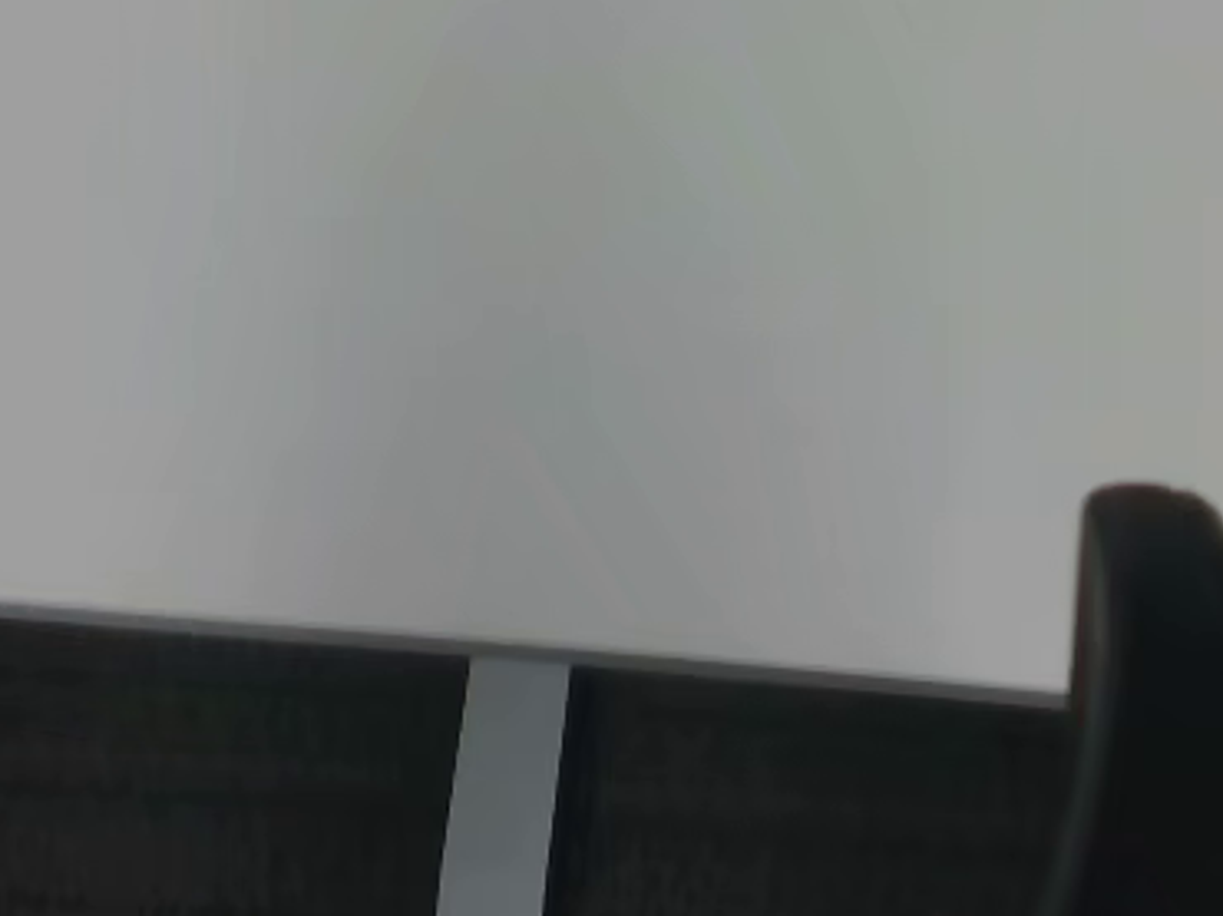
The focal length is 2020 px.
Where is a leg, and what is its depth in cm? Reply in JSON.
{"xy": [504, 795], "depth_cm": 122.5}
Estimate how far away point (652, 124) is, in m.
0.523
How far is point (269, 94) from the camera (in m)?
0.527
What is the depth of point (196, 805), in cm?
124.1
